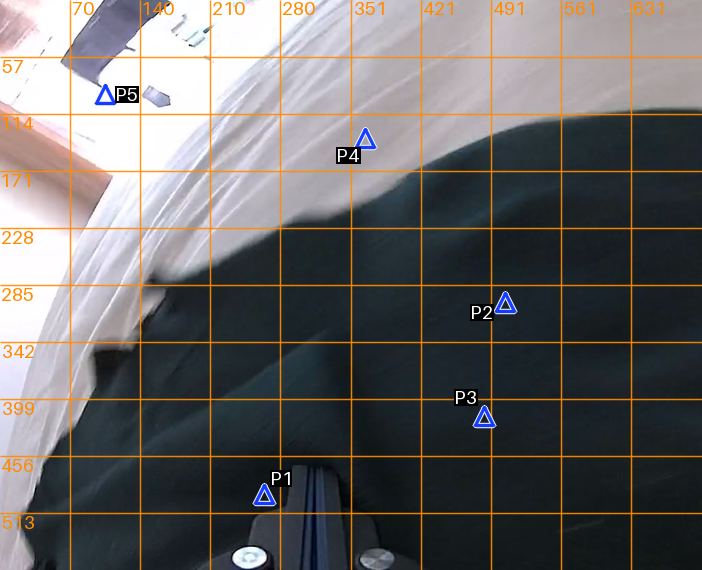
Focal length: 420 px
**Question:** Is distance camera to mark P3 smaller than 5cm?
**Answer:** nope

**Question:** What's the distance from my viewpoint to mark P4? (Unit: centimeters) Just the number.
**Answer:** 27.2

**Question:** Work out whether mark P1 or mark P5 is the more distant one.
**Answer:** mark P5

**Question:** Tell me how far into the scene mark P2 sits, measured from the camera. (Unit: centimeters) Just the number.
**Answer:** 13.5

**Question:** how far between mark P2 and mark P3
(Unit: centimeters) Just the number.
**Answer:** 3.9

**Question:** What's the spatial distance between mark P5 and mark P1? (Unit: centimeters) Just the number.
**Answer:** 324.7

